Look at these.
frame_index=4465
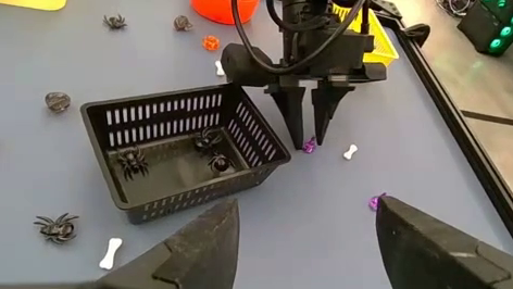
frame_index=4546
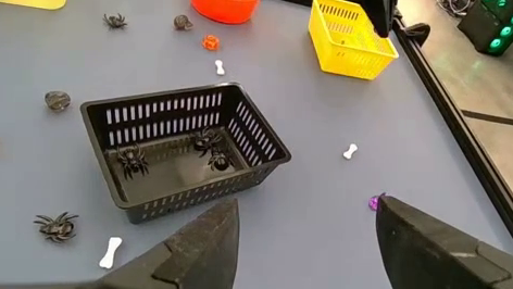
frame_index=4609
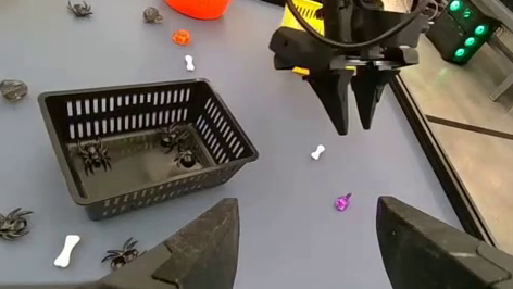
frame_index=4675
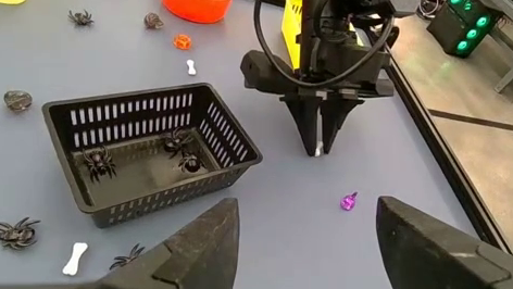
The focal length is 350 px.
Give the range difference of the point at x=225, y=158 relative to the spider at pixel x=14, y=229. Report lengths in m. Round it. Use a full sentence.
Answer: The front-to-back separation from the spider at pixel x=14, y=229 back to the point at x=225, y=158 is 0.09 meters.
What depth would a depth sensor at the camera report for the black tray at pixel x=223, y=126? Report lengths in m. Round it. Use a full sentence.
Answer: Measured from the camera, the black tray at pixel x=223, y=126 is 0.36 meters away.
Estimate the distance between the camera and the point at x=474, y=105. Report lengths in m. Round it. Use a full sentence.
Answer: Measured from the camera, the point at x=474, y=105 is 2.63 meters away.
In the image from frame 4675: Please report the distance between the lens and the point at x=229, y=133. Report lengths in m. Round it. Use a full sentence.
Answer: The depth at the point at x=229, y=133 is 0.35 meters.
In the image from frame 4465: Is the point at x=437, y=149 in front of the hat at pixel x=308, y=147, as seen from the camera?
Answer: no
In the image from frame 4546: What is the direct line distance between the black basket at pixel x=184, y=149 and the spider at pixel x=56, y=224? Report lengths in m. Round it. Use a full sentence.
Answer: The real-world distance between the black basket at pixel x=184, y=149 and the spider at pixel x=56, y=224 is approximately 0.13 meters.
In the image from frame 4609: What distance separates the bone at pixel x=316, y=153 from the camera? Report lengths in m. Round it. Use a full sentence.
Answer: From the look of it, the bone at pixel x=316, y=153 is 0.43 meters from the camera.
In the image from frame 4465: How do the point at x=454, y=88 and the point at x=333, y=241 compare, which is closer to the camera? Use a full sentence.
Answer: The nearer to the camera, of the point at x=454, y=88 and the point at x=333, y=241, is the point at x=333, y=241.
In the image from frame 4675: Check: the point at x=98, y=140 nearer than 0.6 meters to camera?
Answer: yes
